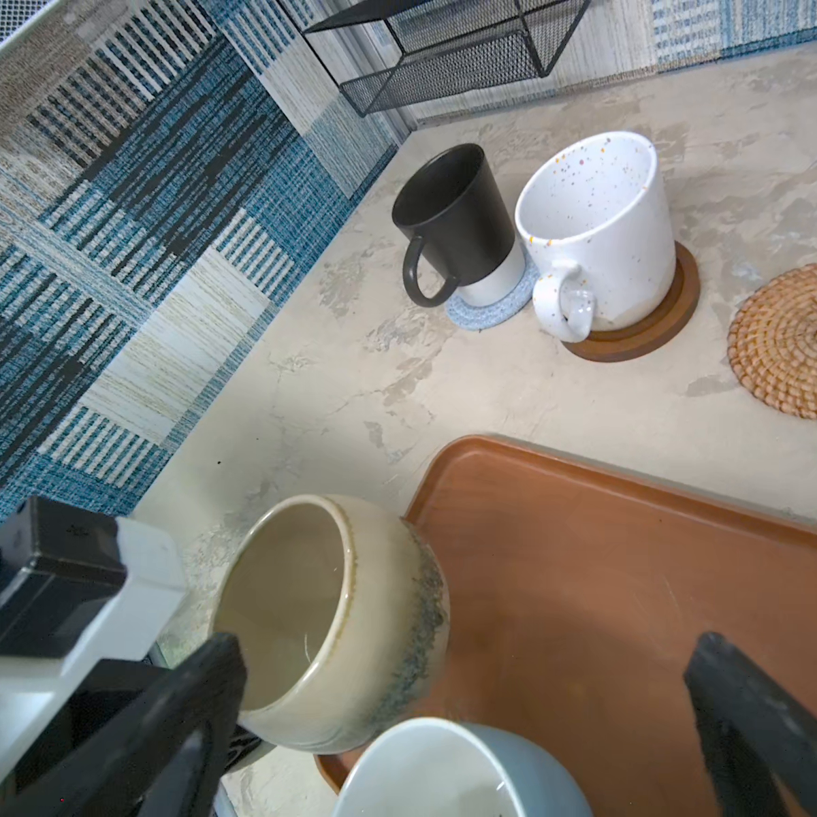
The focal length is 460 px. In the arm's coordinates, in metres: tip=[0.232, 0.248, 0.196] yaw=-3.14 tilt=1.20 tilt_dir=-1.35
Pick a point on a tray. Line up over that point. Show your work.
Tray: at (740, 538)
Spot straight below the gripper: (644, 738)
Offset right in the picture ~ 0.068 m
Offset up in the picture ~ 0.078 m
Picture right, in the arm's axes = (cos(yaw), sin(yaw)) = (cos(-3.14), sin(-3.14)) = (-1.000, -0.002)
Picture up, in the arm's axes = (-sin(yaw), cos(yaw)) = (0.002, -1.000)
Move = offset right * picture right + offset up * picture up = 0.068 * (-1.000, -0.002) + 0.078 * (0.002, -1.000) = (-0.068, -0.078) m
Goal = tip + move = (0.232, 0.248) + (-0.068, -0.078) = (0.164, 0.170) m
Distance to move = sqrt((-0.068)**2 + (-0.078)**2) = 0.103 m
Lined up to begin with (within 0.02 m)? 0.103 >= 0.02, so no
